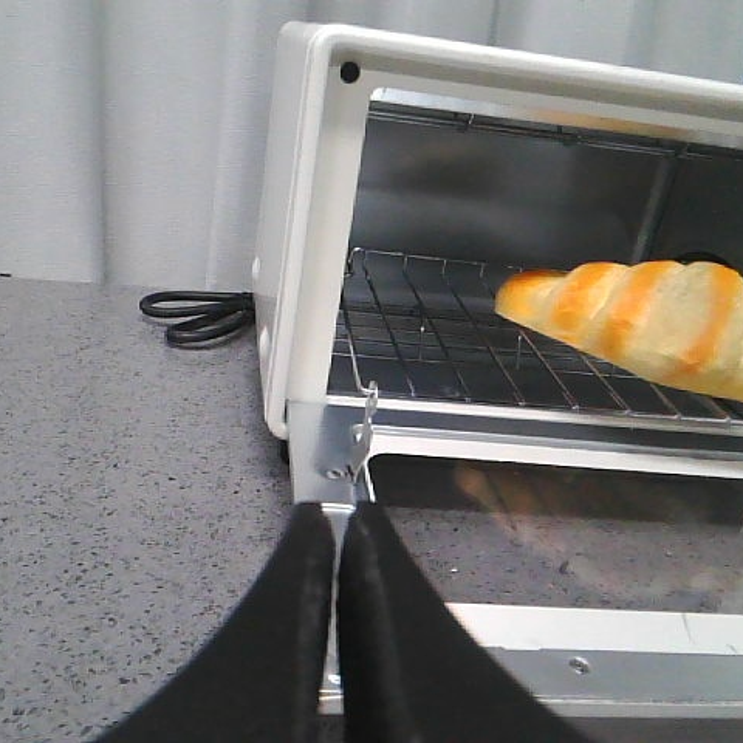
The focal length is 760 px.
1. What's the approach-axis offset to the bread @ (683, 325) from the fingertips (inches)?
about 8.2 inches
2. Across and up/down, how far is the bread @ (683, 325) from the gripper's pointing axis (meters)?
right 0.148 meters; down 0.036 meters
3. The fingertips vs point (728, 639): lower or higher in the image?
higher
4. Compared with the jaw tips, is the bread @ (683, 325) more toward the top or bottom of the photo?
top
